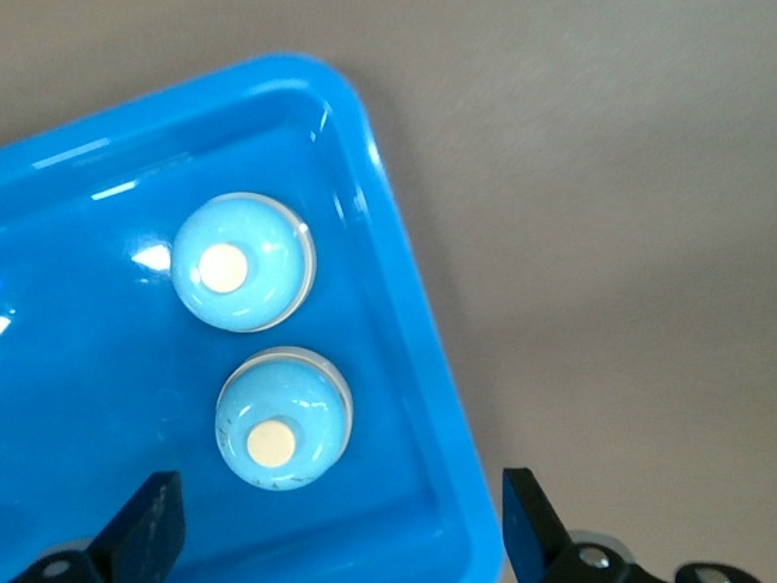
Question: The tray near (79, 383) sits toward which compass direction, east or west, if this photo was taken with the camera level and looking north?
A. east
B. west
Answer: B

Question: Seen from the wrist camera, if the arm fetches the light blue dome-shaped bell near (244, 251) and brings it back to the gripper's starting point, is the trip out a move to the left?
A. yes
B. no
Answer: A

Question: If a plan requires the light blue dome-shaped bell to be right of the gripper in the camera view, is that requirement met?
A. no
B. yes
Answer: A

